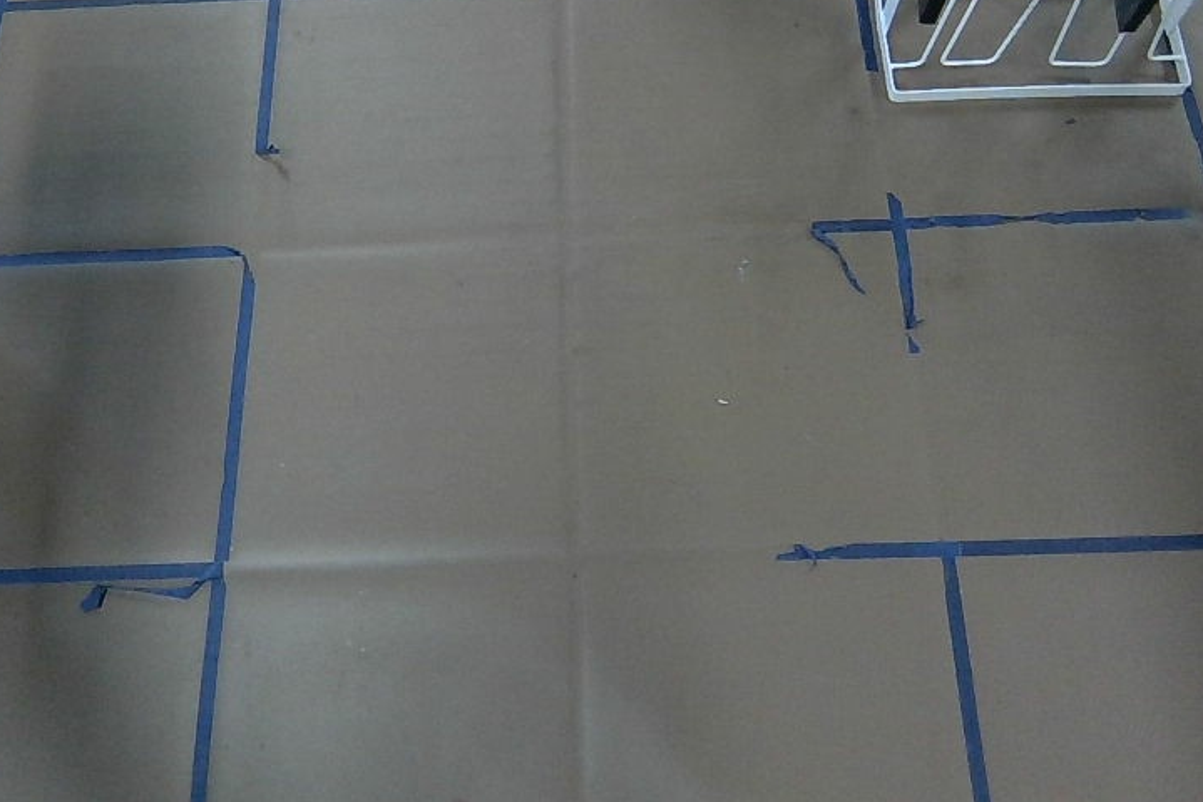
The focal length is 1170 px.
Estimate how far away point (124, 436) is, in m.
0.84
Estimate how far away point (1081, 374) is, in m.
0.82
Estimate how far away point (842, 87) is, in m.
0.93
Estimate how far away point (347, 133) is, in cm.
93.7
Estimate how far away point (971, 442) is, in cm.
80.4
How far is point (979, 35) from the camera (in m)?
0.94
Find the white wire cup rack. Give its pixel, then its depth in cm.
(1034, 25), 93.5 cm
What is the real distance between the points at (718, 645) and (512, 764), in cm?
15.1
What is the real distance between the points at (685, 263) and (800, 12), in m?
0.24
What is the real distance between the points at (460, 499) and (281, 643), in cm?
14.9
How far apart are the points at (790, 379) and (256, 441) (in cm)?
38.2
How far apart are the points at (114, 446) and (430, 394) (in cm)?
22.8
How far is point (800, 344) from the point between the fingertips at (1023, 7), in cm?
33.7
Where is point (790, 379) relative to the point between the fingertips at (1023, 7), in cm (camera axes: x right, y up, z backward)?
-5.4, -20.6, -27.1
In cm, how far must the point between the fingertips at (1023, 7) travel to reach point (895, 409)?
34.6
